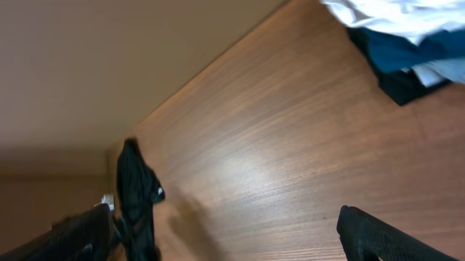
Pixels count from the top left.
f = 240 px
To line the tool tip up with the white fabric at (410, 19), do you move up or down in the image?
up
On which side, left or right, of the fingers is the white fabric at (410, 19)?
right
Is the black garment at (399, 83) on the gripper's right or left side?
right
Teleop check — nudging the hand 600 millimeters forward, would it still be short of the white fabric at (410, 19)? (yes/no)
No.
